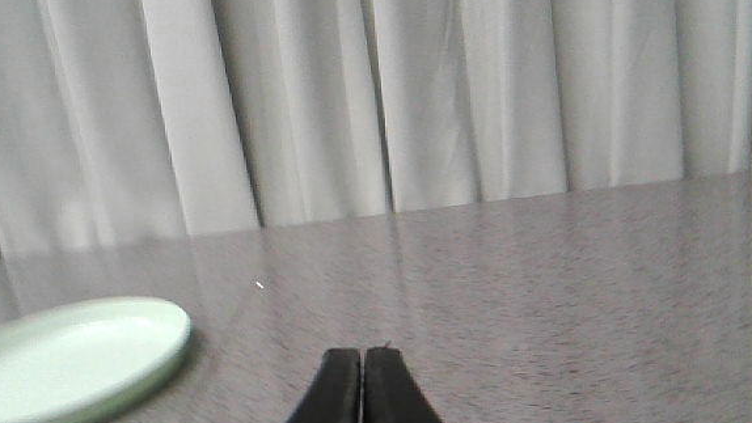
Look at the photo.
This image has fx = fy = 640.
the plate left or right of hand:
left
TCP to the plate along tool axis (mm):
303
